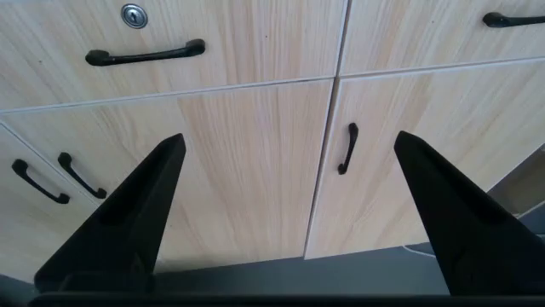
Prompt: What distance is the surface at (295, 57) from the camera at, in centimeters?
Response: ~35.8 centimeters

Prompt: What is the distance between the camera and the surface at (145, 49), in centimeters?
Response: ~31.7 centimeters

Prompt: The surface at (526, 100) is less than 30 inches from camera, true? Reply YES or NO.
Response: YES

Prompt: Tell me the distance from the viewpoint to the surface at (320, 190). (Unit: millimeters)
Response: ~686 millimeters

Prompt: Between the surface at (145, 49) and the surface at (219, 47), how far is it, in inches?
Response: ~3.3 inches

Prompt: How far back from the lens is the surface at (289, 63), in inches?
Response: ~14.3 inches

